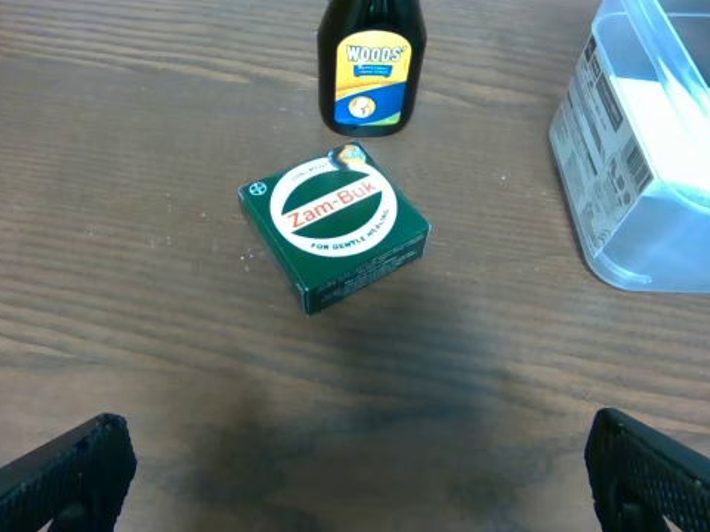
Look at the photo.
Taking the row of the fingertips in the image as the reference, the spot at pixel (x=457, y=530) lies below it.
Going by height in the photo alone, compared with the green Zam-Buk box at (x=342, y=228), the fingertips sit lower.
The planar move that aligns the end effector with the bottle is 11 millimetres right and 72 millimetres up.
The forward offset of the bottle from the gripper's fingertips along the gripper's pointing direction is 173 millimetres.
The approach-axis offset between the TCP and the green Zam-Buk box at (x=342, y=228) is 125 millimetres.
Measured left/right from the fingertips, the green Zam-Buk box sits 2 millimetres left.
